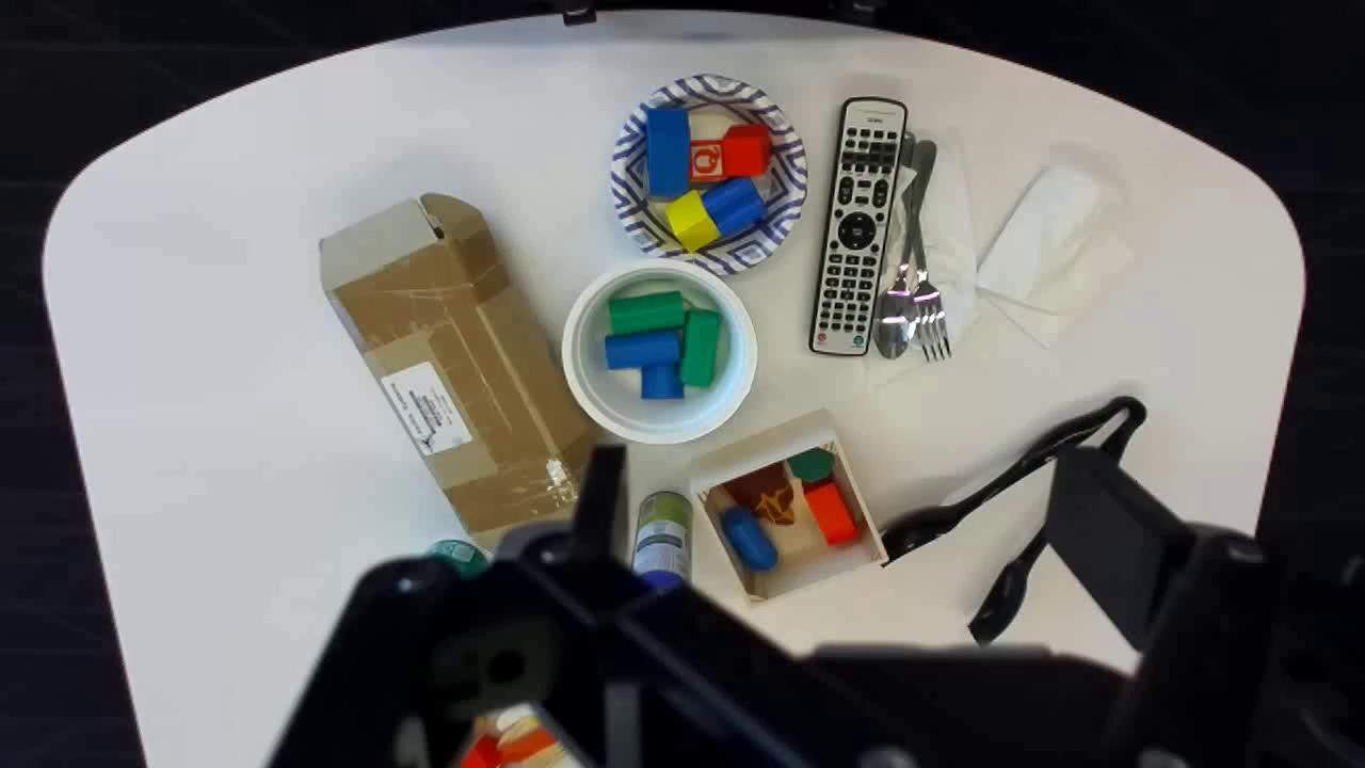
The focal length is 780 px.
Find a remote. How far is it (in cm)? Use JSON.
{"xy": [858, 225], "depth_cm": 64.0}
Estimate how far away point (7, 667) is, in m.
1.704
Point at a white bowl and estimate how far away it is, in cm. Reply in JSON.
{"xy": [639, 413], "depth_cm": 66.7}
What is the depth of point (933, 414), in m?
0.711
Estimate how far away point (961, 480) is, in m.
0.735
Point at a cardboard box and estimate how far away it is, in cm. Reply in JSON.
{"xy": [458, 362], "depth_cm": 61.5}
